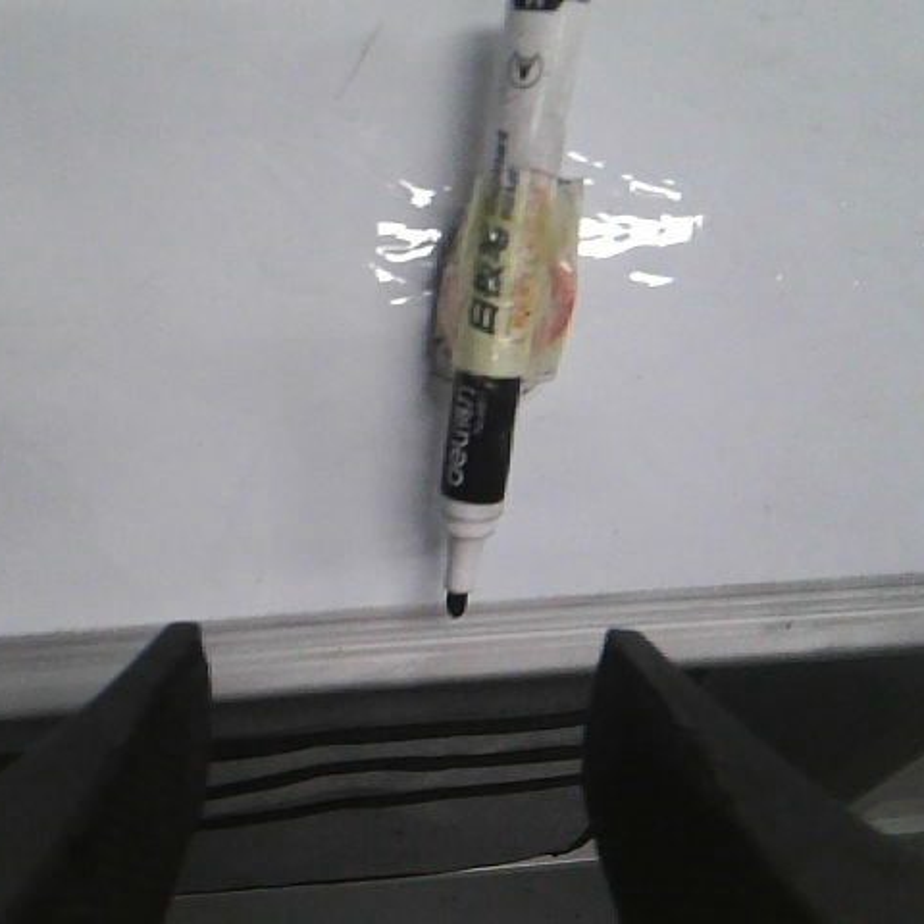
Tell me the gap between the fingertips and the marker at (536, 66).

12.6 cm

